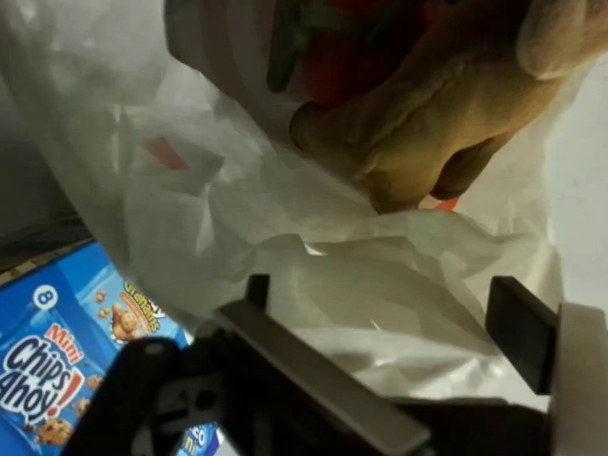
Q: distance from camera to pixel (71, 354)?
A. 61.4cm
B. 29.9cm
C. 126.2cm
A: B
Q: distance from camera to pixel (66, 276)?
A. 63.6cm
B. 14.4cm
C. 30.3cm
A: C
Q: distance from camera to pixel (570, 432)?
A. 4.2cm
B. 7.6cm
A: B
